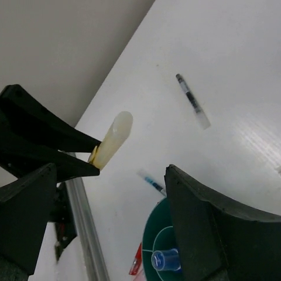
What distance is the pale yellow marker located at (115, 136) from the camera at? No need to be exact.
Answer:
0.19m or so.
